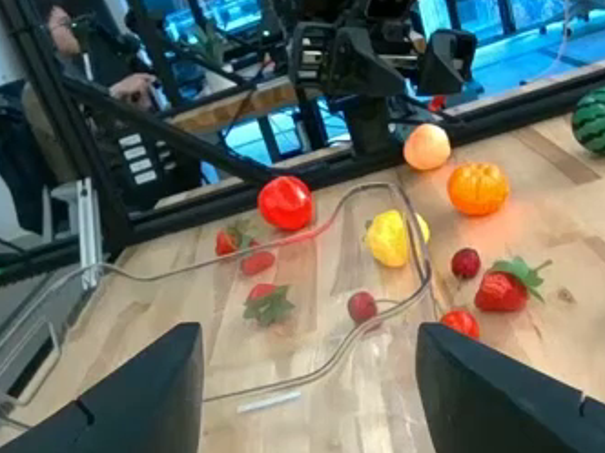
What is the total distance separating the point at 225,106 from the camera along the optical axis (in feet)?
5.454

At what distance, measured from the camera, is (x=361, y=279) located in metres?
0.505

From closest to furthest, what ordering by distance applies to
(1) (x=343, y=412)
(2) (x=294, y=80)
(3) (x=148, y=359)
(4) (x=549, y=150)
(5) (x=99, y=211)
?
(3) (x=148, y=359) → (1) (x=343, y=412) → (2) (x=294, y=80) → (4) (x=549, y=150) → (5) (x=99, y=211)

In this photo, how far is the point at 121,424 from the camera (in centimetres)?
6.5

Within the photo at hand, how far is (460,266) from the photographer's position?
0.452 m

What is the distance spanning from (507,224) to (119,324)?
37.7cm

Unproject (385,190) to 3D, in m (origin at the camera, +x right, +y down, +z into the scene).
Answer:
(0.093, -0.041, 0.683)

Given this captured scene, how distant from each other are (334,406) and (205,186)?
60.8 cm

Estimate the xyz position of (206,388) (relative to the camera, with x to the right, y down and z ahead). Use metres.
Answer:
(-0.071, 0.119, 0.426)

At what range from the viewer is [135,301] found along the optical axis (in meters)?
0.617

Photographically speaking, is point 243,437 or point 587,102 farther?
point 587,102

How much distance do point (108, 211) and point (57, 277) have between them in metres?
0.130

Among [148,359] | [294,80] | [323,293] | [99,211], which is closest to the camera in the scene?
[148,359]

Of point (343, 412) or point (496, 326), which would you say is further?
point (496, 326)

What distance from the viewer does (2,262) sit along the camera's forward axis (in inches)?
32.93

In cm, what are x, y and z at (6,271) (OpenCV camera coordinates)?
(-43.0, 6.6, 82.6)

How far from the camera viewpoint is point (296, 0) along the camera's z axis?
0.581 meters

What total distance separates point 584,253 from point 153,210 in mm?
563

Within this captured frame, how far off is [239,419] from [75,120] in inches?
18.33

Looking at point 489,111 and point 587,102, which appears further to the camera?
point 489,111

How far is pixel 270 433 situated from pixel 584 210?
315mm

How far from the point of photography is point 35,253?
84.9 centimetres

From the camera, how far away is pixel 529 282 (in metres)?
0.399
